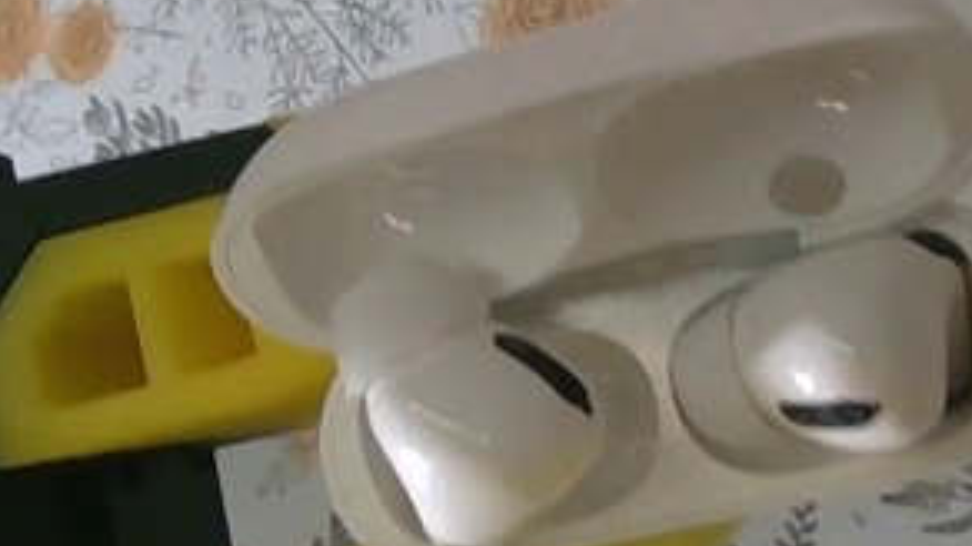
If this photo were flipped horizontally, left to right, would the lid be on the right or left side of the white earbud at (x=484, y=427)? Left.
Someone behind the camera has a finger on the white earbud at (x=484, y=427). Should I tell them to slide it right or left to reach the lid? Right.
